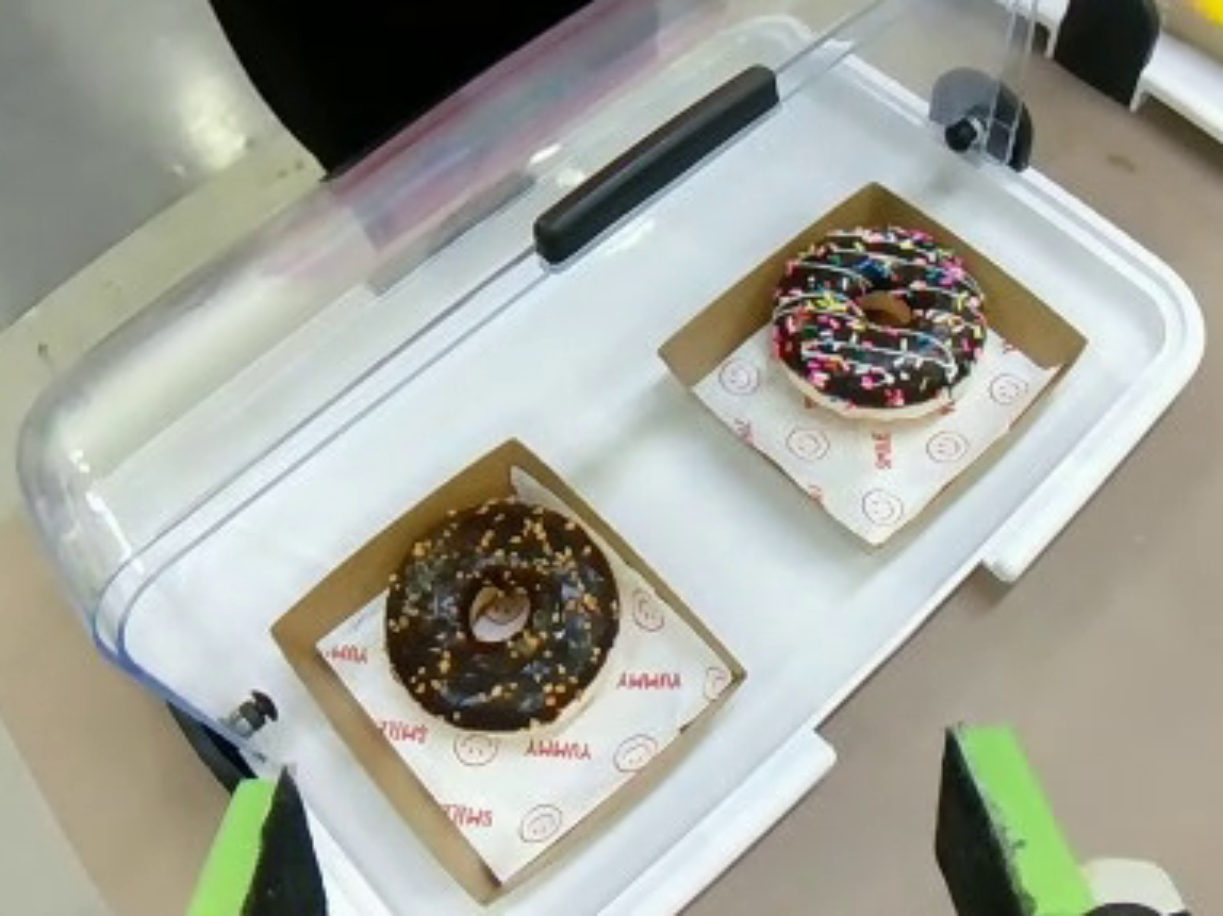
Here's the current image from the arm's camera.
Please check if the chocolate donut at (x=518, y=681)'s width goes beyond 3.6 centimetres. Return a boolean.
true
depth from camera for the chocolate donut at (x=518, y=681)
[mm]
425 millimetres
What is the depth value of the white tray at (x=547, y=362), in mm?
527 millimetres
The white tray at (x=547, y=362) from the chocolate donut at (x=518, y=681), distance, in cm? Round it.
16 centimetres
